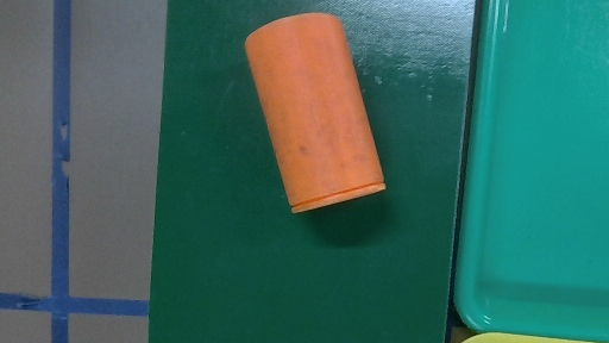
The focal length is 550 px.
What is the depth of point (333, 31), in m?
0.244
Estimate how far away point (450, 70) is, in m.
0.274
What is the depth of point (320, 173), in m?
0.242
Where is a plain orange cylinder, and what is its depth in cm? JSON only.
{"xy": [300, 54], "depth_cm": 23.7}
